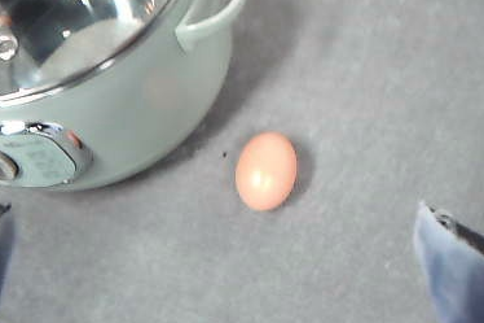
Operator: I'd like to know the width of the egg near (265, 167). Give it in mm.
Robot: About 43 millimetres.
